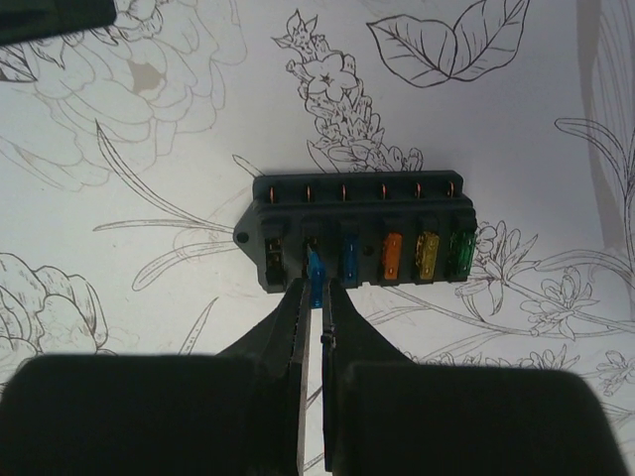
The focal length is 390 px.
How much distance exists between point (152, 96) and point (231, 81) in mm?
32

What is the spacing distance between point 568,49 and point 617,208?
8.8 cm

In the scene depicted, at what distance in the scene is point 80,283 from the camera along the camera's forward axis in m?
0.18

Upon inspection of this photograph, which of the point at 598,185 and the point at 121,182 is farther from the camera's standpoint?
the point at 598,185

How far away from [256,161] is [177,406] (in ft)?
0.49

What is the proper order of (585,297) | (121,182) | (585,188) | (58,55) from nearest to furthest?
(58,55) → (121,182) → (585,188) → (585,297)

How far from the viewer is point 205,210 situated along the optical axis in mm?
177

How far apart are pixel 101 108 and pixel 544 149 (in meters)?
0.20

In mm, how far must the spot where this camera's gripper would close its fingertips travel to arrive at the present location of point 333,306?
41

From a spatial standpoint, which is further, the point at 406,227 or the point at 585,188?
the point at 585,188

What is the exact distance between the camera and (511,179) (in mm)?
187

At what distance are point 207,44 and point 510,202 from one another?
155mm

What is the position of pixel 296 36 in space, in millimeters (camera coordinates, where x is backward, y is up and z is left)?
(-152, 80, 10)

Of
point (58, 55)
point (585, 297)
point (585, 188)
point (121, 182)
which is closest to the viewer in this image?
point (58, 55)

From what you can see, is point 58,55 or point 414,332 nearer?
point 58,55

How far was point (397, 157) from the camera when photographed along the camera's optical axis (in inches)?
6.95

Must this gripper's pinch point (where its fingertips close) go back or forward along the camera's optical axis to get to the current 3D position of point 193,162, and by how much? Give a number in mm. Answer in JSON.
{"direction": "forward", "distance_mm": 19}

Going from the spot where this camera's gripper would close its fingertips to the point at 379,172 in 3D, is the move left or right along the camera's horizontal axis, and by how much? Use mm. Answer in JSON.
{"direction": "right", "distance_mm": 32}

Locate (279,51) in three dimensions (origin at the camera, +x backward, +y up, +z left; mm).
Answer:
(-154, 75, 16)

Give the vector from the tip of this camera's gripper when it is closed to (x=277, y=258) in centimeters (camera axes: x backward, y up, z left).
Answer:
(-0.9, 1.1, 1.2)

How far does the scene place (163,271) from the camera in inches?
7.37

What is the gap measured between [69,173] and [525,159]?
205mm

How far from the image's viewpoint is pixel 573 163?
0.19 meters

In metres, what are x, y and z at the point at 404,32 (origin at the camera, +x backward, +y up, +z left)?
(-0.156, 0.084, -0.034)

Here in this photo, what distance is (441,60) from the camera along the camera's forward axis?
0.16m

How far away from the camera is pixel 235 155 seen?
16.9 cm

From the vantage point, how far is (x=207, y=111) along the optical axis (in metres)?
0.16
